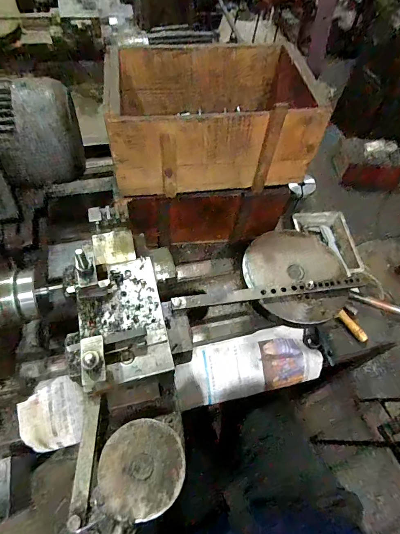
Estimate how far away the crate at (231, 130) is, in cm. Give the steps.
Edge pixels: (104, 124), (330, 115)
Real size ≈ 42.1 cm
Apparent size = √((330 - 104)² + (124 - 115)²) = 226 px
Focal length ≈ 320 px
Depth = focal length · real size / apparent size = 320 · 42.1 / 226 = 59.6 cm
